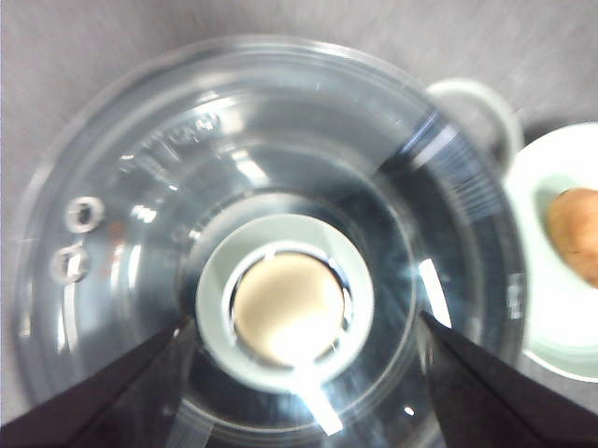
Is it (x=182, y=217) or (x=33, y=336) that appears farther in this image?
(x=182, y=217)

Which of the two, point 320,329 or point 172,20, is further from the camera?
point 172,20

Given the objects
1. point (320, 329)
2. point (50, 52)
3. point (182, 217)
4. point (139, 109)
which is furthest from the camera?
point (50, 52)

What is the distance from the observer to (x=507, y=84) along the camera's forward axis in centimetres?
37.3

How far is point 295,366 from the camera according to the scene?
0.474ft

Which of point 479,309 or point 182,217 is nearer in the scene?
point 479,309

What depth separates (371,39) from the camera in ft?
1.193

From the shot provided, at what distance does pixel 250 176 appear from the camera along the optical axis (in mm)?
288

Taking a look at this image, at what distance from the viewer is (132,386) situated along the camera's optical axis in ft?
0.286

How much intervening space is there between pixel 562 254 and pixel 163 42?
14.42 inches

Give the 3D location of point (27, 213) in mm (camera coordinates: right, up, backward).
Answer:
(-120, 4, -181)

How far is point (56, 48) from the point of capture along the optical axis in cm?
34.1

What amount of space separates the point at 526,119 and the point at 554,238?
0.106 metres

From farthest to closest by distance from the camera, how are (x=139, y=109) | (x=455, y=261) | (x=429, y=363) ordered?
(x=455, y=261) > (x=139, y=109) > (x=429, y=363)

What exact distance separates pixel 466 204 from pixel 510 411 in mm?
160

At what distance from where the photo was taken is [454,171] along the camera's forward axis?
0.724ft

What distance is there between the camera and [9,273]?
187 mm

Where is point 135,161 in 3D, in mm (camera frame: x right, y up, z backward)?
(-86, 31, -210)

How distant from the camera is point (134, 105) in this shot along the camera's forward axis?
0.185 m

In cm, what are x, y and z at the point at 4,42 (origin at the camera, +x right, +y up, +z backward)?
(-24.6, 14.6, -33.9)

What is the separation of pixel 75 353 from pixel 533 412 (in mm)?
204

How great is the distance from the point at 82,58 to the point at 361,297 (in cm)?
31.1

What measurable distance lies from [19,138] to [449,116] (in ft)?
1.061
